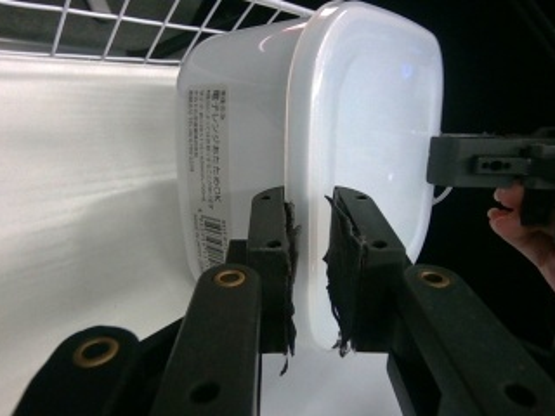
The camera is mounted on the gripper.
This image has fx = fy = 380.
For this image, determine the depth of the container seen at x=356, y=120. Answer in mm.
=> Approx. 144 millimetres.
distance from camera to the printed label seen at x=207, y=174? Answer in mm.
=> Approx. 161 millimetres.
Give me the depth of the spot at pixel x=259, y=286. Answer in mm.
=> Approx. 70 millimetres.
what is distance of the spot at pixel x=261, y=274 to the camera
Answer in mm.
=> Approx. 80 millimetres.
